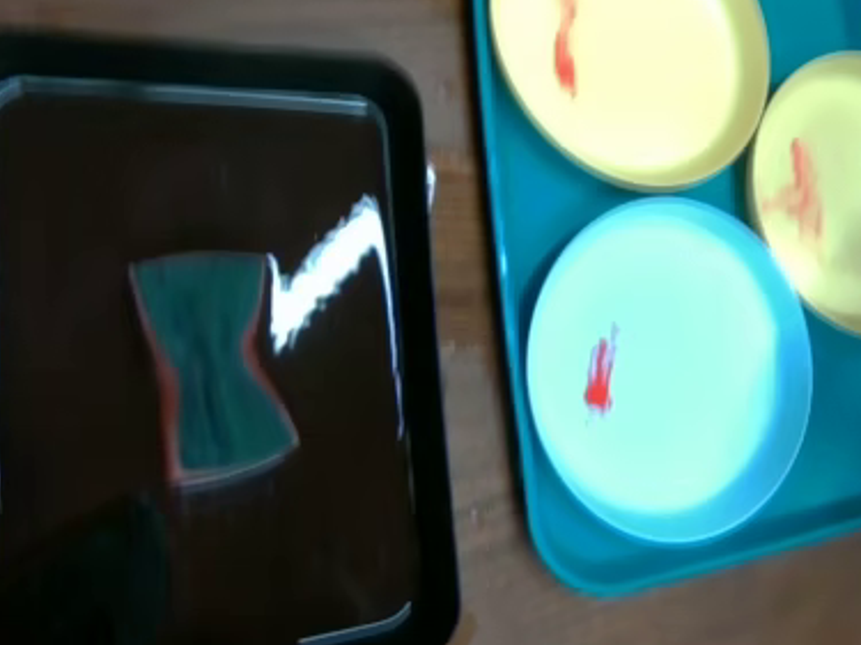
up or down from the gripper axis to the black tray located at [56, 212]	down
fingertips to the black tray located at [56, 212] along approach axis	0.221 m
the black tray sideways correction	0.199 m left
